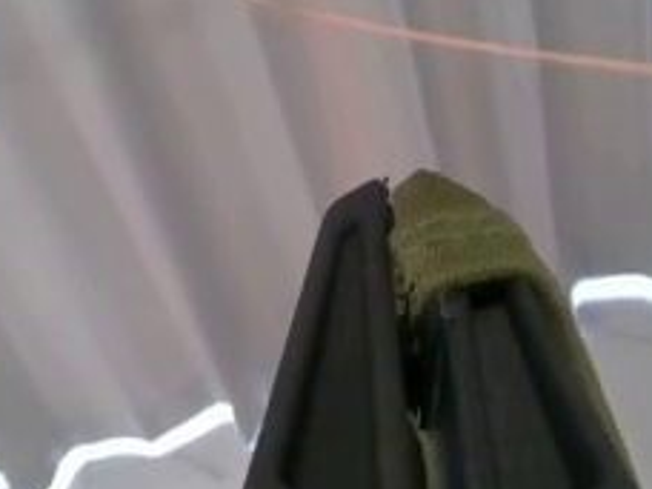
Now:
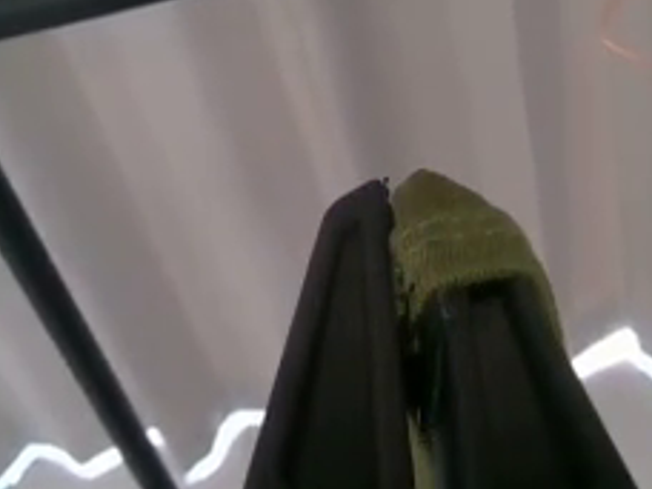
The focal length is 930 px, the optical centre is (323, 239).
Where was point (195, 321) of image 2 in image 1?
[23, 357]
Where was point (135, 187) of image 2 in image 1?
out of view
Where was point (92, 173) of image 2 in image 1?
out of view
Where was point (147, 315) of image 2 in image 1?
out of view
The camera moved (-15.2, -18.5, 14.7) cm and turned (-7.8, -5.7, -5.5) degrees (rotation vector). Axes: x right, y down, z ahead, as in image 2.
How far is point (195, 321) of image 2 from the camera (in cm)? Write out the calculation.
In image 1: (23, 357)
Lens distortion: small
Corrected for the turn = (23, 357) rotated by (7.8, 5.7, 5.5) degrees = (120, 204)
Parallax in y = 204 - 321 = -117 px
Pixels from centre = 204 - 239 = -35 px
Depth = (focal length * move down - pixels from centre * move ahead) / parallax = (930 * (-18.5) - (-35) * 14.7) / (-117) = (-17205 - (-514.5)) / (-117) = -16690.5 / (-117) = 142.7 cm
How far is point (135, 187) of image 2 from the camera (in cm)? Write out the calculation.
In image 1: out of view, so can't triangulate
Estimated depth: about 125.2 cm
